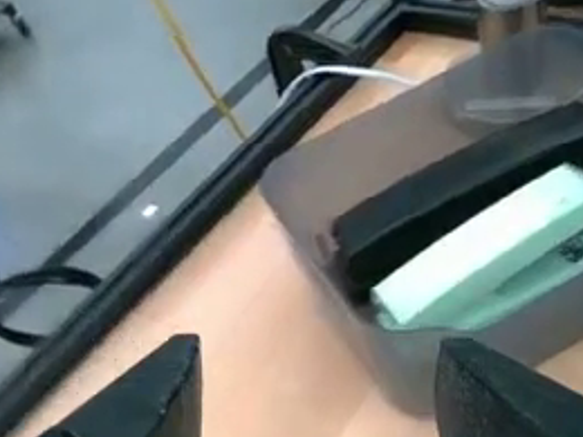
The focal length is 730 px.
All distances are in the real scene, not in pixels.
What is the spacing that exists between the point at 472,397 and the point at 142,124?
216.7 centimetres

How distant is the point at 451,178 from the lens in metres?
0.379

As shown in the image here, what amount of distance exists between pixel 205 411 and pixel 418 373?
12.4cm

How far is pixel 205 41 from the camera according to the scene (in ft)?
8.318

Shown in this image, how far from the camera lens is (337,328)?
392mm

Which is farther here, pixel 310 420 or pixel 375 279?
pixel 375 279

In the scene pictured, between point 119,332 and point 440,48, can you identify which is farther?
point 440,48

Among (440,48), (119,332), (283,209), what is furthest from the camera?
(440,48)

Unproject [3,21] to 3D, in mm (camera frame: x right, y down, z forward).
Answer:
(-1227, -839, 3022)

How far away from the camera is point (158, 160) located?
2033 mm

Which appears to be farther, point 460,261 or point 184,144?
point 184,144

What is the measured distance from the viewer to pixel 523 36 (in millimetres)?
412

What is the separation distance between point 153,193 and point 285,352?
1.588 meters

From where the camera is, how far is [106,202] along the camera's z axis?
1951 mm

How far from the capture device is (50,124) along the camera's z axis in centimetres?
232.5

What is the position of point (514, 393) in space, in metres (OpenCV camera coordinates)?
(0.026, 0.020, 0.085)

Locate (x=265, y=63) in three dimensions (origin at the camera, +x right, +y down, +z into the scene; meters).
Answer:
(-0.085, -0.489, 2.309)

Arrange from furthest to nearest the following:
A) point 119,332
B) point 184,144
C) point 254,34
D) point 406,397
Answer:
point 254,34 > point 184,144 > point 119,332 > point 406,397

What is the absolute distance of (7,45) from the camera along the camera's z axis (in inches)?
112.77

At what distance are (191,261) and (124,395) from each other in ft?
1.255

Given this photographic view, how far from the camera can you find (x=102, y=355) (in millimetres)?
423

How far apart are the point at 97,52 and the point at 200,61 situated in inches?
17.34

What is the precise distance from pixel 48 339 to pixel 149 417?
368 millimetres
